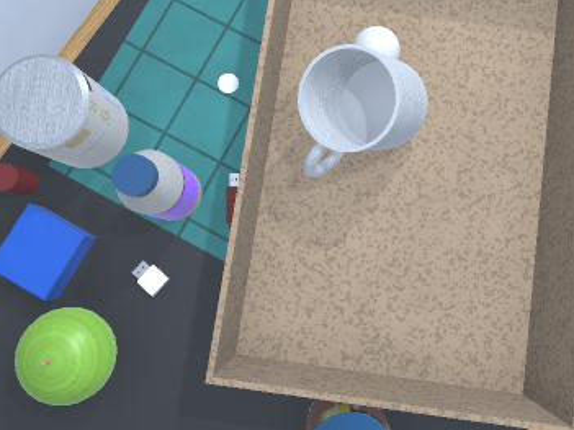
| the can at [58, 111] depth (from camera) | 0.50 meters |
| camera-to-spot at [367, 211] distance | 0.59 meters |
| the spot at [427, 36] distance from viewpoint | 0.60 meters |
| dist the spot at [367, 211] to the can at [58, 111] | 0.27 meters |
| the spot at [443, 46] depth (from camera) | 0.60 meters |
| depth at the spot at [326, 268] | 0.59 meters |
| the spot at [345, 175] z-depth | 0.59 meters |
